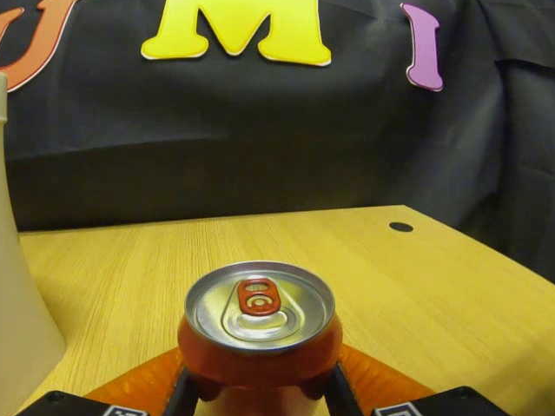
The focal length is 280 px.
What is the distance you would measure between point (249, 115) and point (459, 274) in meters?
0.457

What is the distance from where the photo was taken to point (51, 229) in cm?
44.4

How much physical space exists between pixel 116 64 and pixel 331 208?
1.793ft

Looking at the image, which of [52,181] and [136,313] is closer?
[136,313]

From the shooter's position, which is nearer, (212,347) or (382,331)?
(212,347)

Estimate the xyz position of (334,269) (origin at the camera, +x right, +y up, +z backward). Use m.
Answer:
(0.081, -0.097, -0.374)

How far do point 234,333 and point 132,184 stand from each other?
1.481ft

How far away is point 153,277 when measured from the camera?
0.337 m

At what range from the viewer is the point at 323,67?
0.462 metres

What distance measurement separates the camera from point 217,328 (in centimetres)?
8.6

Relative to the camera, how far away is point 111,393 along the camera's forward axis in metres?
0.070

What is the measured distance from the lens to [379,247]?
0.443 meters

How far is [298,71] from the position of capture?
1.493ft

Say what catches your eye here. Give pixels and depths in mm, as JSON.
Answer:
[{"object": "desktop", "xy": [449, 304], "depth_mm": 283}, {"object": "pop can", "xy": [260, 338], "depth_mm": 82}]

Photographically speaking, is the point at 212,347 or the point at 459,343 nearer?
the point at 212,347

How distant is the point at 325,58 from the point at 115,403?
585 millimetres

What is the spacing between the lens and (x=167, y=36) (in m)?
0.358

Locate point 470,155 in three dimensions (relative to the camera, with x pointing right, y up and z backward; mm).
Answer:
(576, 191, -675)
